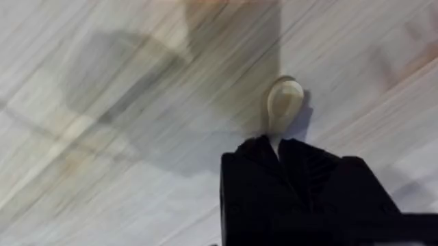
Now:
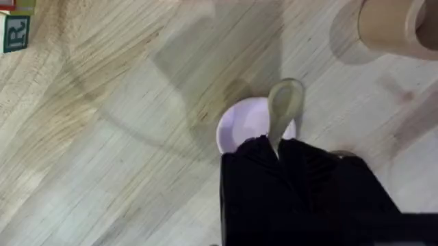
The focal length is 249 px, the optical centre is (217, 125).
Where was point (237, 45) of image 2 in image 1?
out of view
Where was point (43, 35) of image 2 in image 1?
out of view
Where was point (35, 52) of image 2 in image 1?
out of view
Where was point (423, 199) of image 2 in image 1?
out of view
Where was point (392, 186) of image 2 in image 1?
out of view
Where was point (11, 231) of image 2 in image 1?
out of view
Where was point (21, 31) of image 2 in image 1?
out of view
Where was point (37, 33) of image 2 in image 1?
out of view
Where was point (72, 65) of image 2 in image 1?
out of view
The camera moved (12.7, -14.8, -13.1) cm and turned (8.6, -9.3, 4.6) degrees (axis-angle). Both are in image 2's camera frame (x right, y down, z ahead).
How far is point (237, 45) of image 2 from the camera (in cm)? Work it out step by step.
In image 1: out of view, so can't triangulate
Estimated depth ≈ 22.6 cm
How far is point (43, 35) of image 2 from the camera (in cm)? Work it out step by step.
In image 1: out of view, so can't triangulate
Estimated depth ≈ 21.5 cm
